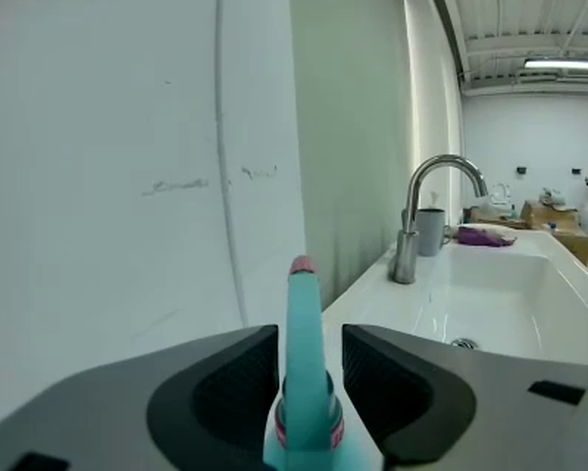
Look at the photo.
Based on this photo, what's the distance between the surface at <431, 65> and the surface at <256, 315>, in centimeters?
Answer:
200.7
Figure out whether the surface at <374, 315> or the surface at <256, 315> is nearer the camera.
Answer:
surface at <256, 315>
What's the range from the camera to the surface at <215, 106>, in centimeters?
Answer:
14.8
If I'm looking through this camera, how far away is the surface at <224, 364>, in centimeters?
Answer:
7.0
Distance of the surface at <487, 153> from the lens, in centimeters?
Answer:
309.3
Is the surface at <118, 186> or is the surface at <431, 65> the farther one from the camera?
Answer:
surface at <431, 65>
